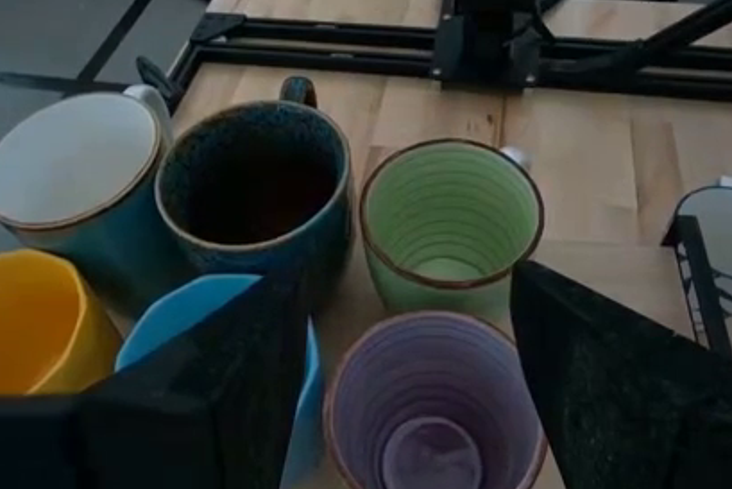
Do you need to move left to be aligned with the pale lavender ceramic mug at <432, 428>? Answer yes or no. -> no
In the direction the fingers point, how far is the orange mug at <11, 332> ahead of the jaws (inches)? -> Approximately 6.4 inches.
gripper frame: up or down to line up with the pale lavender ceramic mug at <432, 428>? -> For pointing at the pale lavender ceramic mug at <432, 428>, the required vertical shift in gripper coordinates is down.
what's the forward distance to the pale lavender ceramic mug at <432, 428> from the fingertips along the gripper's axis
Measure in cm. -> 13.2 centimeters forward.
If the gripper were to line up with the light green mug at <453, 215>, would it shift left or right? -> Right, judging by the image.
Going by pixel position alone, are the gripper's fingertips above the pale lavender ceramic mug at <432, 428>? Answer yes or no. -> Yes.
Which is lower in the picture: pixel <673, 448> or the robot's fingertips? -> Pixel <673, 448> is lower in the picture.
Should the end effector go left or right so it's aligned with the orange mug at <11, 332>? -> Going by the photo, left.
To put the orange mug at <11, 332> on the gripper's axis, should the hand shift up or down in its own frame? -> To aim directly at the orange mug at <11, 332>, the end effector must shift, in its own frame, down.
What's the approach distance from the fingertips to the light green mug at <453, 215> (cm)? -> The light green mug at <453, 215> is 20.5 centimeters ahead.
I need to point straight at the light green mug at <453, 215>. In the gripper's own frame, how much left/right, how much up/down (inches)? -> To center the light green mug at <453, 215> on the tool axis, the gripper moves 1.5 inches right and 2.7 inches down.
